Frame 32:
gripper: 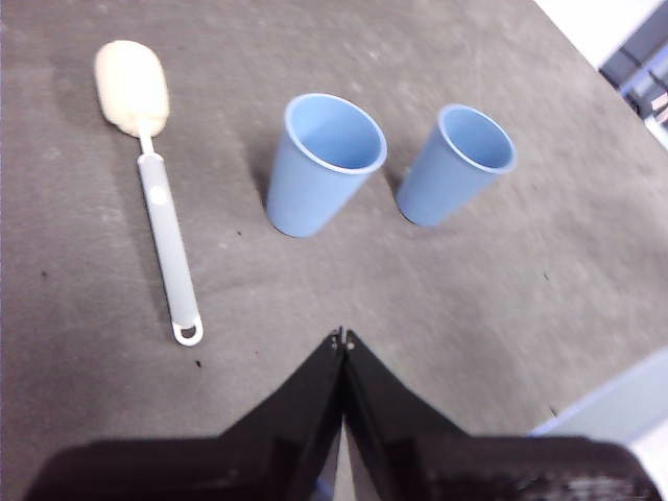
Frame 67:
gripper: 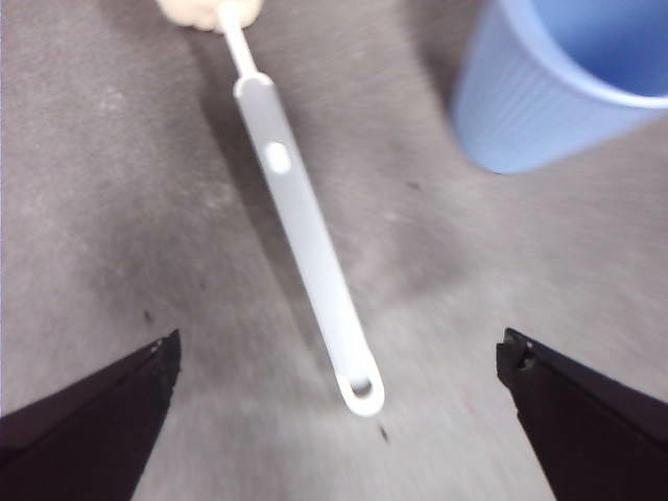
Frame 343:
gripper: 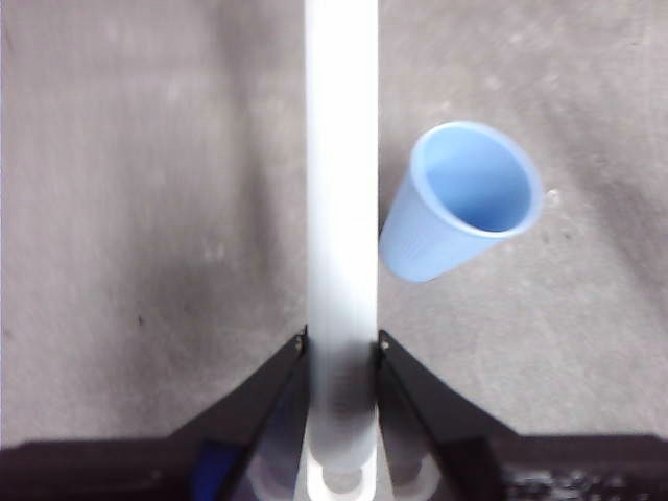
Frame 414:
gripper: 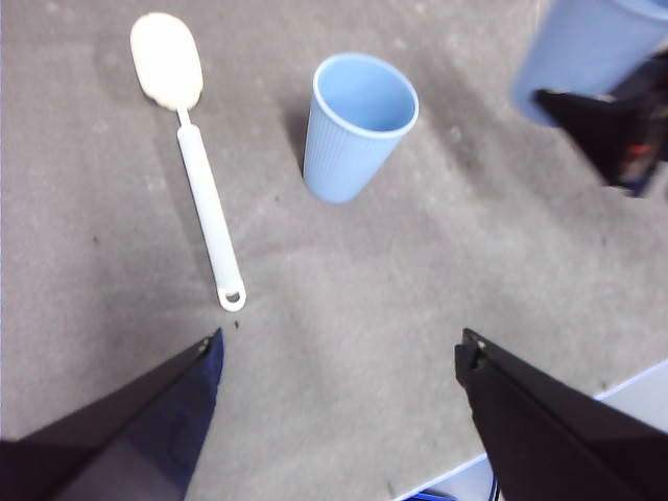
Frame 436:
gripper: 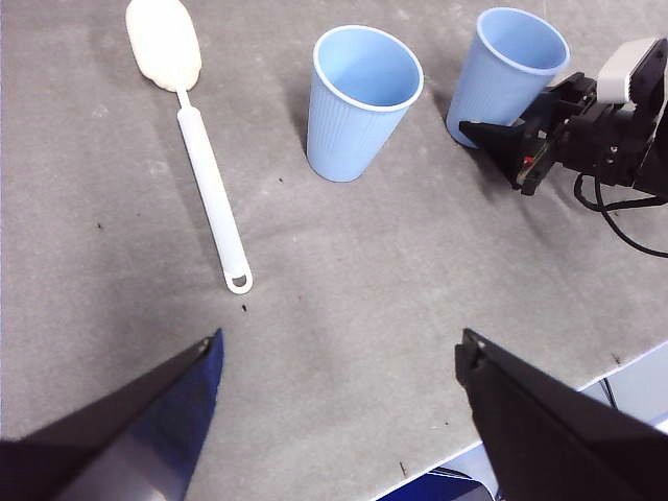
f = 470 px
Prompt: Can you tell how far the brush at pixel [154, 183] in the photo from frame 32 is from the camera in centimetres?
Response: 37.9

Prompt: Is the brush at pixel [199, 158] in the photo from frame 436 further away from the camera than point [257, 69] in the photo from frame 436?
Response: Nope

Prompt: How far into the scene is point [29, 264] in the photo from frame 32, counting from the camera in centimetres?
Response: 32.9

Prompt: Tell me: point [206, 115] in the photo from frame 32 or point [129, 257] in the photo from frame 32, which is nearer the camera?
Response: point [129, 257] in the photo from frame 32

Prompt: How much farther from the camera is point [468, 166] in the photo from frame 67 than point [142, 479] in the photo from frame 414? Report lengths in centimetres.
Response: 16.1

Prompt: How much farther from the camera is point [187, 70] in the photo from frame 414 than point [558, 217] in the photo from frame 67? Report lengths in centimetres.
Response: 15.9

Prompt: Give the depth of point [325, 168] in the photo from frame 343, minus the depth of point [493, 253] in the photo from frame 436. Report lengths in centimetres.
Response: -32.3

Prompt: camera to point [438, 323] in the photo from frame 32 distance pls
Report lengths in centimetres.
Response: 44.3

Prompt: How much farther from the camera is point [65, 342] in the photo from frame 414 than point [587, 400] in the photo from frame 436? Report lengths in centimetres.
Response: 22.7

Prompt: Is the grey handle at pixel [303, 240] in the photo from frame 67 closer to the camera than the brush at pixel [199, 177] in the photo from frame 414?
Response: Yep

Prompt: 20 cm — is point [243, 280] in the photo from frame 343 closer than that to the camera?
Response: Nope

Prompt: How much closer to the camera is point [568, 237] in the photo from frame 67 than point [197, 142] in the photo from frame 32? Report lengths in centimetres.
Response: 20.2

